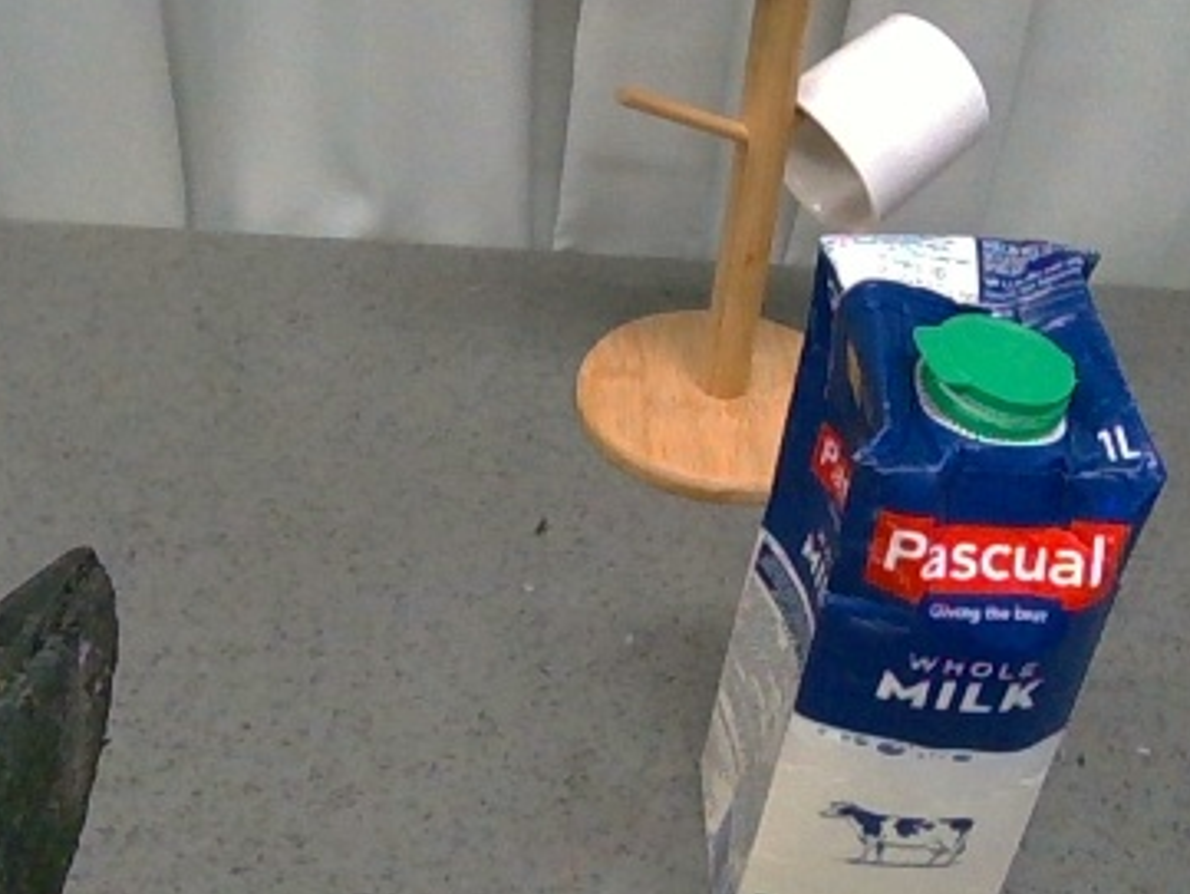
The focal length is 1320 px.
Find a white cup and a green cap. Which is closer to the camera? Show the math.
White cup: pixel (888, 107), depth ≈ 50.9 cm
Green cap: pixel (1000, 381), depth ≈ 27.2 cm
Comparison: 27.2 < 50.9
Closer to the camera: green cap
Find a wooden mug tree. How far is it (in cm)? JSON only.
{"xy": [684, 390], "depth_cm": 58.8}
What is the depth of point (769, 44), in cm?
49.0
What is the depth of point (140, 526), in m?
0.51
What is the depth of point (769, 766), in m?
0.34
